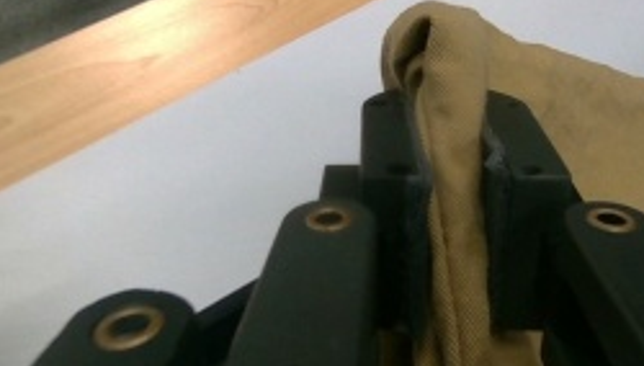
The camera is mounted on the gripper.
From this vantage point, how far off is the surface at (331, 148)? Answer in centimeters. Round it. 28 centimeters
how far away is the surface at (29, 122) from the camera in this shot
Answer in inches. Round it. 13 inches
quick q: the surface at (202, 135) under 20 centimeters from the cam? no
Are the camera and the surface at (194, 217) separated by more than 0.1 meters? yes
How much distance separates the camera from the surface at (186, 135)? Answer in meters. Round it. 0.29 meters
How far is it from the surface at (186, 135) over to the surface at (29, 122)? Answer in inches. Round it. 4 inches
